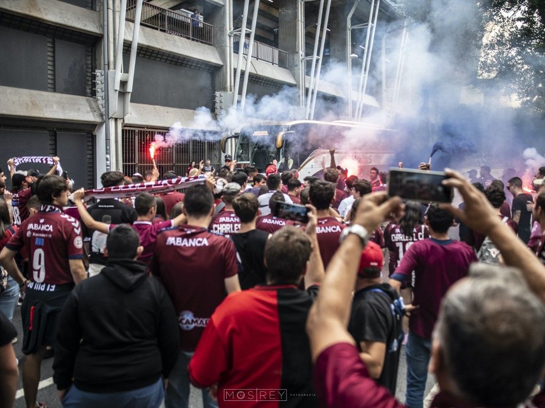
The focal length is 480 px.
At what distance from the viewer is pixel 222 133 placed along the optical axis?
839 inches

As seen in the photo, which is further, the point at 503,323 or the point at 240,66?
the point at 240,66

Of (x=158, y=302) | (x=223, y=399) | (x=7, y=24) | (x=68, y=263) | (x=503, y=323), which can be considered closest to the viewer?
(x=503, y=323)

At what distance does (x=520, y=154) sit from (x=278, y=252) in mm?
25912

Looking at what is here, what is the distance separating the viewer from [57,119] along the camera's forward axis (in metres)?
14.8

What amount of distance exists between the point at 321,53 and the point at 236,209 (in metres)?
21.2

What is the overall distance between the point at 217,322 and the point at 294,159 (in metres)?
15.5

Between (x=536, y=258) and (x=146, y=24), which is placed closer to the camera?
(x=536, y=258)

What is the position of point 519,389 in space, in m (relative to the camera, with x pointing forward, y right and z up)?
(0.99, 0.52, -0.39)

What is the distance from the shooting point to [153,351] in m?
2.77

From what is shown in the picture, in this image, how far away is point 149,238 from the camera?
429 centimetres

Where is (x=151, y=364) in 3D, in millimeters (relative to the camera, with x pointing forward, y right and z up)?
(2733, -685, -911)

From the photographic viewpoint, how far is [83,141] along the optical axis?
1618cm

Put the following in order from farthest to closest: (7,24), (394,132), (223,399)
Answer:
(394,132) → (7,24) → (223,399)

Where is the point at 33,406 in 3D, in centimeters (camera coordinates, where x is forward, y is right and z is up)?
(379, -186, -158)

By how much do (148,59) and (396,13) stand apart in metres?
18.5

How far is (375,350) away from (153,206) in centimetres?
283

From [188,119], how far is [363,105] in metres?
15.2

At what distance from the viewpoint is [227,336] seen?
225 cm

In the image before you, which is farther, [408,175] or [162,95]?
[162,95]

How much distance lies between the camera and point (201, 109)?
20787 millimetres

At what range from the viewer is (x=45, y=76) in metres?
14.9

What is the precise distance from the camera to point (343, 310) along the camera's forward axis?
1.30 meters
